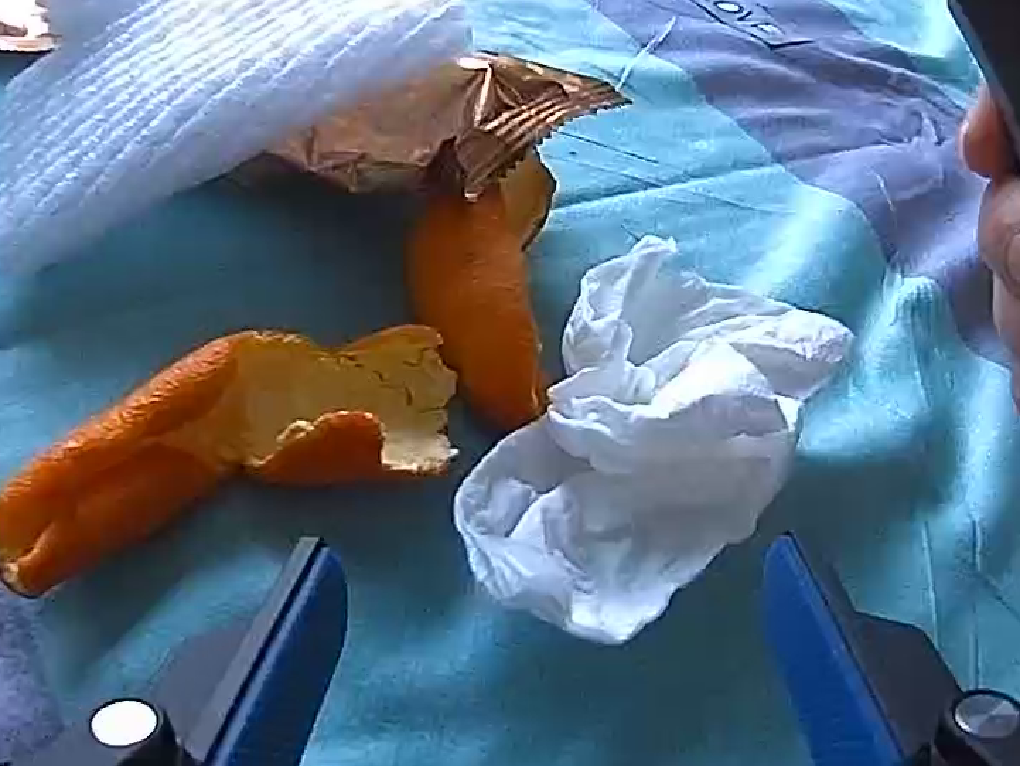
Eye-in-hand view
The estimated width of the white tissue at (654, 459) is 5 cm.
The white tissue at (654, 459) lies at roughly 15 cm from the camera.
